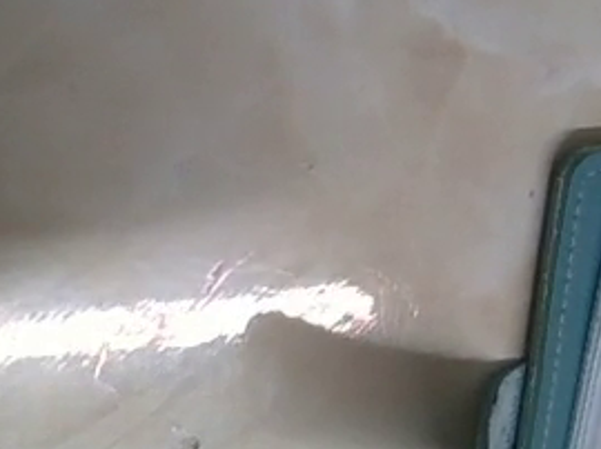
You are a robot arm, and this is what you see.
> How far is the spot at pixel x=181, y=201 from where the picture was taken (mm)? No need to be exact. Say it as you would aloud.
one hundred twenty-four millimetres
> Say whether the spot at pixel x=495, y=370 is located less than 300 millimetres from the camera that shot this.
yes
> How far into the scene is the spot at pixel x=79, y=138, counting from the camera (mm)? No need to be exact. Say it as you would aloud.
one hundred fifteen millimetres
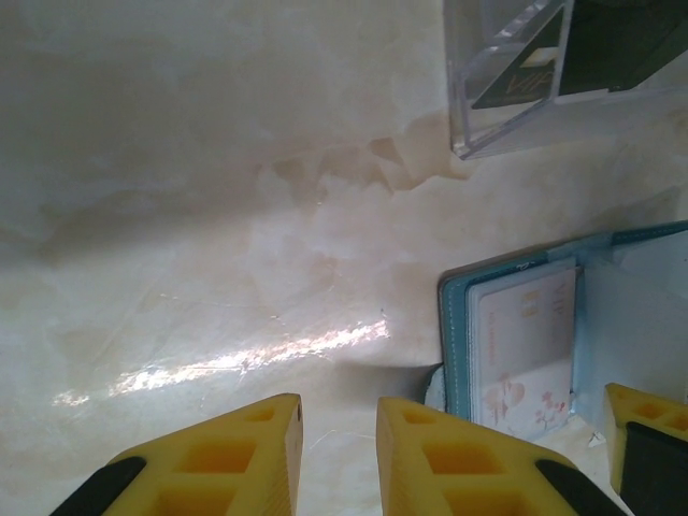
> How far is the spot at pixel x=109, y=325 from where the picture was taken (mm)? No need to be exact. Say it as you would aloud.
one hundred thirty-five millimetres
> Say whether the spot at pixel x=513, y=353 is located less than 400 millimetres from the camera that shot this.
yes
> How far into the scene is the spot at pixel x=338, y=96, counting from the camera (mm)? No need to be exact. Say it as you would aloud.
one hundred forty-four millimetres
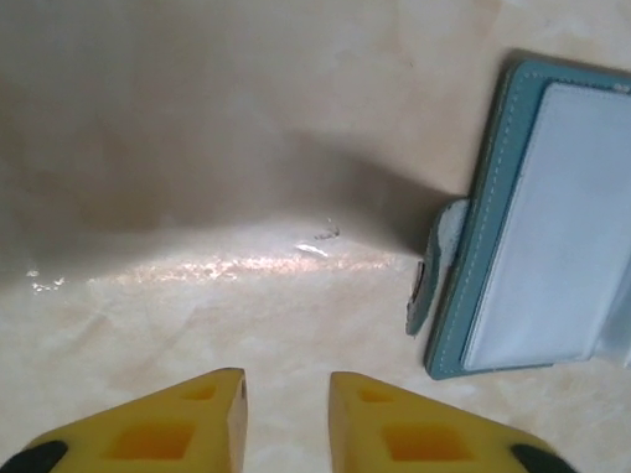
> How far is the spot at pixel x=511, y=112 from where the picture was taken (mm)? No need to be exact. Say it as you would aloud.
one hundred forty millimetres
> Say whether the spot at pixel x=295, y=183 is located less than 60 millimetres from the camera that shot this.
no
> How far into the scene is the spot at pixel x=560, y=87, counting from the camera (mm)? No need to be exact. Say it as you would aloud.
one hundred forty-one millimetres
